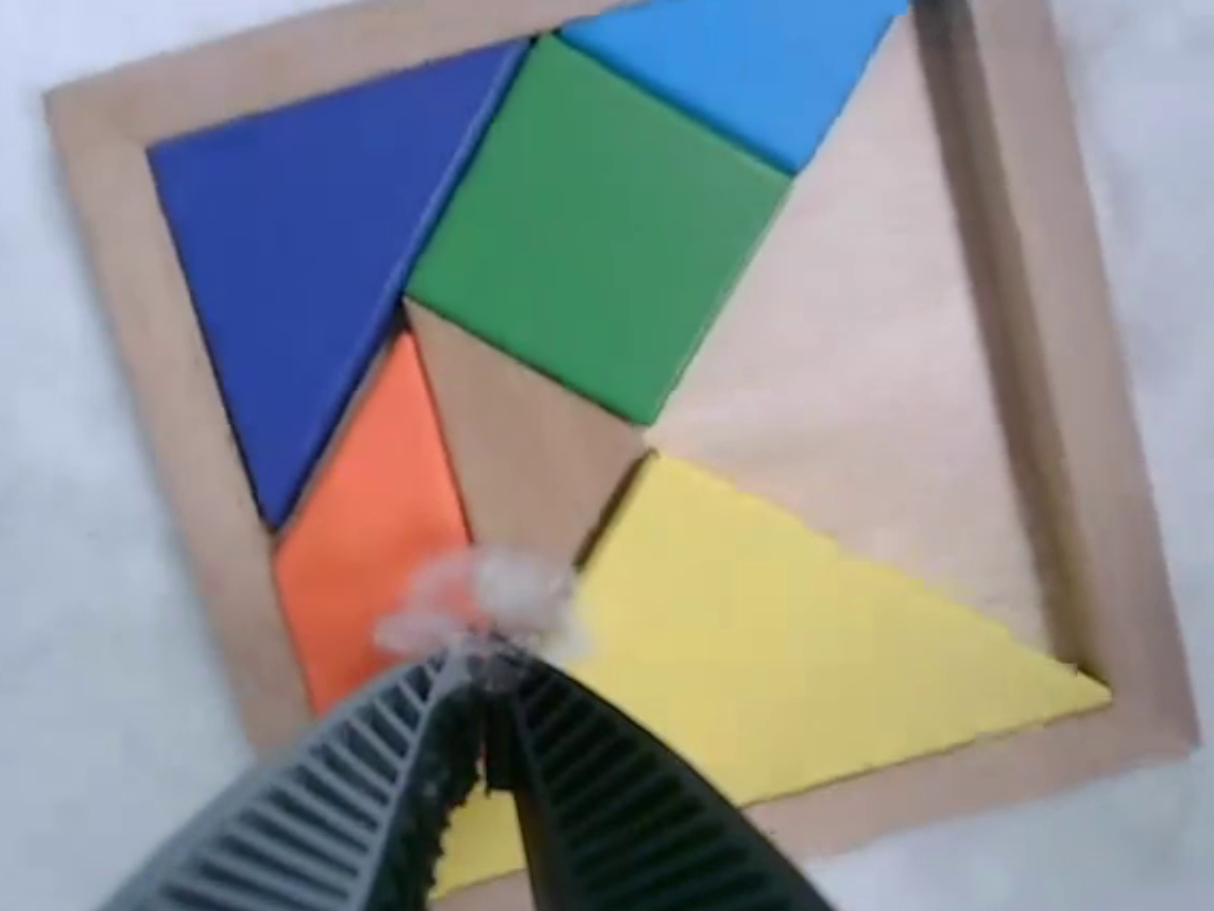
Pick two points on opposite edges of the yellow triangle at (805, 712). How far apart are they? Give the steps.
Physical span ≈ 3.4 cm
Edges: (759, 800), (881, 569)
Span in pixels = √((881 − 759)² + (800 − 569)²) = 261 px
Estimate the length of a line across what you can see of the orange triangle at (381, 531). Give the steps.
Physical span ≈ 1.7 cm
Edges: (309, 489), (429, 559)
Span in pixels = √((429 − 309)² + (559 − 489)²) = 139 px
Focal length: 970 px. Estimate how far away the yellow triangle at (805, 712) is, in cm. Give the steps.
Distance = focal length × physical span ÷ span in pixels = 970 × 3.4 ÷ 261 = 12.6 cm
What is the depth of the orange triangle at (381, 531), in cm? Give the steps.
Distance = focal length × physical span ÷ span in pixels = 970 × 1.7 ÷ 139 = 11.9 cm
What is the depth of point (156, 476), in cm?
12.5
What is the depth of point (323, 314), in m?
0.115
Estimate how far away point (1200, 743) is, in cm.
12.3
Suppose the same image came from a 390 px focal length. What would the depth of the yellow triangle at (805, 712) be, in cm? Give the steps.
Distance = focal length × physical span ÷ span in pixels = 390 × 3.4 ÷ 261 = 5.1 cm
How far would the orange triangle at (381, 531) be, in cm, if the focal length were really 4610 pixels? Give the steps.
Distance = focal length × physical span ÷ span in pixels = 4610 × 1.7 ÷ 139 = 56.4 cm
